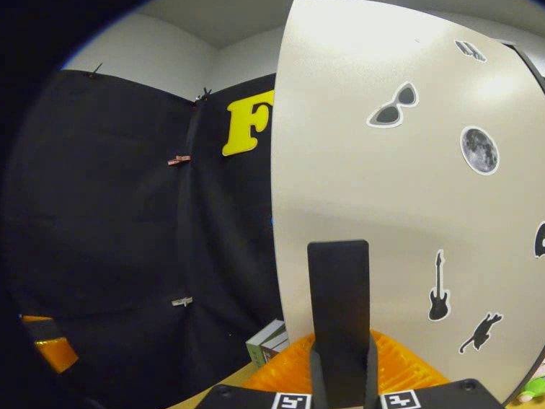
Input: Compute the depth of the spot at pixel [155, 185] in camera coordinates. [centimeters]
Output: Approximately 97.1 centimeters
Input: Distance of the spot at pixel [199, 156] relative to the spot at pixel [375, 252]? [centimeters]
Output: Approximately 98.0 centimeters
Input: Need depth of the spot at pixel [375, 252] from the camera. [centimeters]
Output: Approximately 12.1 centimeters
Input: Can you tell how far the spot at pixel [199, 156] is from the camera? [centimeters]
Output: Approximately 97.6 centimeters
Input: Estimate depth: the spot at pixel [301, 241]. [centimeters]
Output: Approximately 13.4 centimeters
Input: Give the depth of the spot at pixel [446, 249] relative to the camera. [centimeters]
Output: Approximately 10.9 centimeters
Input: In the actual world, the spot at pixel [155, 185] is how far from the spot at pixel [190, 136]? [centimeters]
Output: Approximately 29.1 centimeters
